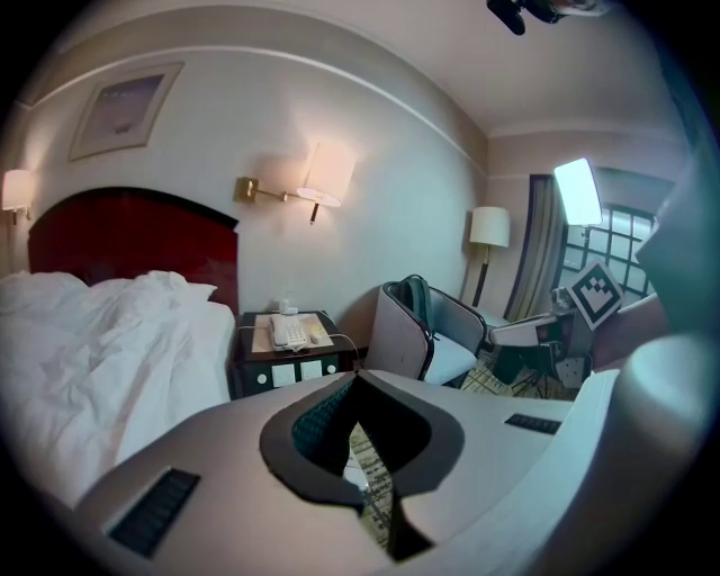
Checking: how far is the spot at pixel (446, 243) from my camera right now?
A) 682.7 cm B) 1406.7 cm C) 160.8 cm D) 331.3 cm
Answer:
C) 160.8 cm
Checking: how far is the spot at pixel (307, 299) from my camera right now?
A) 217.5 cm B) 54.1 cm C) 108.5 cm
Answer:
C) 108.5 cm
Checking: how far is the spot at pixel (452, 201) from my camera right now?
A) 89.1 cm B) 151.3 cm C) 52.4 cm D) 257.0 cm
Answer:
B) 151.3 cm
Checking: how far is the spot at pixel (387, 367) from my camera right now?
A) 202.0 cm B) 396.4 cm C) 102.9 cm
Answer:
C) 102.9 cm
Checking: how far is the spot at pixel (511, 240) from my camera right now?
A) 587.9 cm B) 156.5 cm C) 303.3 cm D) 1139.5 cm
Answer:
B) 156.5 cm
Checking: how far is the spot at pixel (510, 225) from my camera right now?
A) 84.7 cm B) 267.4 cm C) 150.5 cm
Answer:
C) 150.5 cm
